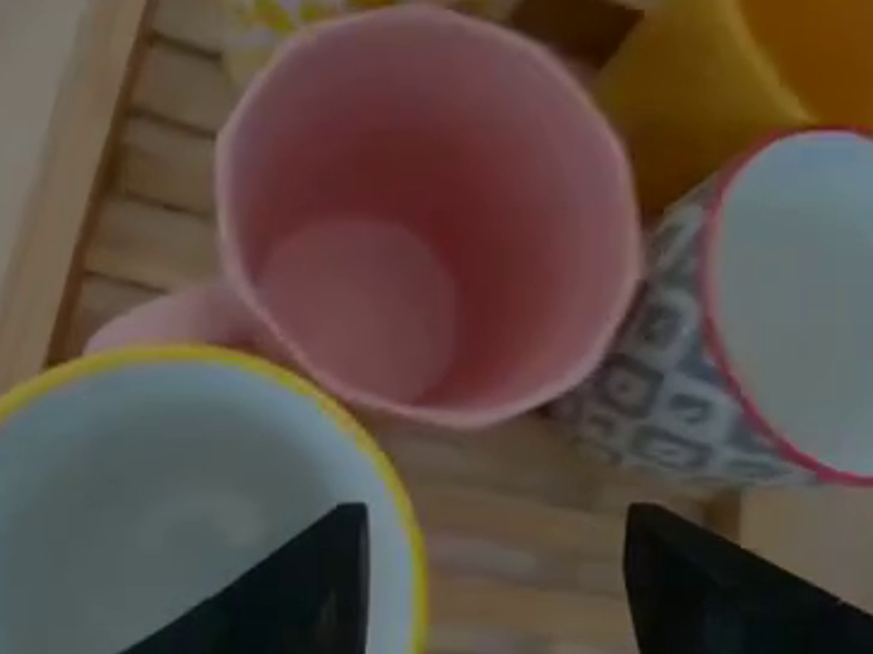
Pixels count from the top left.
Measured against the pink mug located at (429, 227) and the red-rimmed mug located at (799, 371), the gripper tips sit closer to the red-rimmed mug.
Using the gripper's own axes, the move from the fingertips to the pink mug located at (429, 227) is 0.013 m to the left, 0.027 m up and 0.143 m forward.
